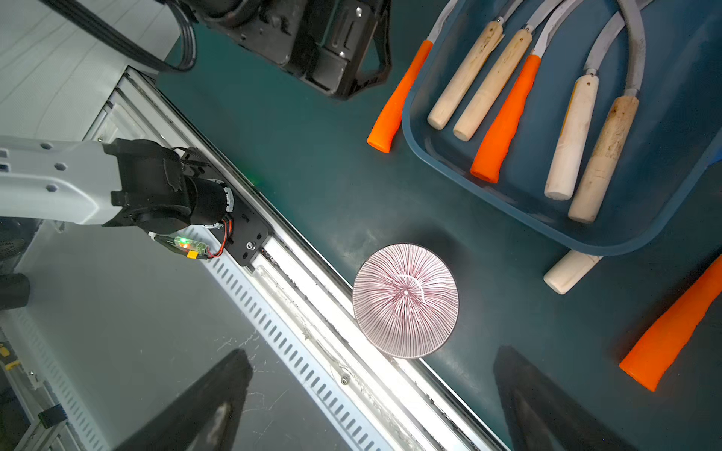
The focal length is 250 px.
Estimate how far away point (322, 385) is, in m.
0.345
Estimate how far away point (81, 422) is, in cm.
44.5
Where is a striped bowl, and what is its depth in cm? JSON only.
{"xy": [407, 301], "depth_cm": 30.5}
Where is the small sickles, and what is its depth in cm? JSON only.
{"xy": [504, 117], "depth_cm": 28.7}
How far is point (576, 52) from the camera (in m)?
0.292
